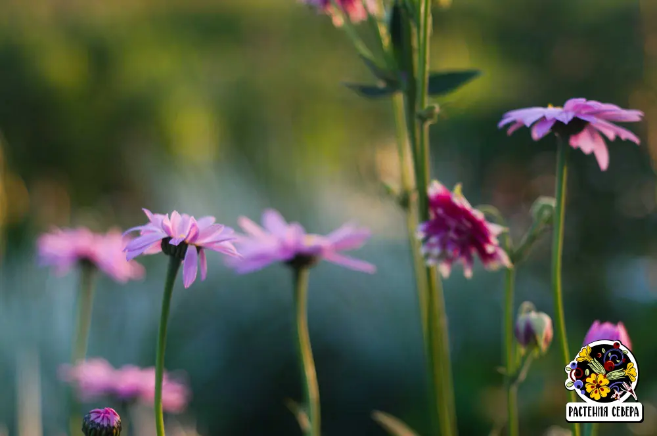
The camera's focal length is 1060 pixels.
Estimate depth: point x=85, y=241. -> Point x=85, y=241 sits 601 mm from the camera.
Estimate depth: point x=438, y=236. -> Point x=438, y=236 sits 405 mm from the camera.
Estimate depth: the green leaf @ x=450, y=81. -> The green leaf @ x=450, y=81 sits 425 mm from the camera.
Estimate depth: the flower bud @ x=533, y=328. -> The flower bud @ x=533, y=328 sits 404 mm from the camera.
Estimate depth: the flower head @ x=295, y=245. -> The flower head @ x=295, y=245 sits 468 mm from the camera.
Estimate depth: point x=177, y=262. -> Point x=177, y=262 sits 361 mm from the camera.
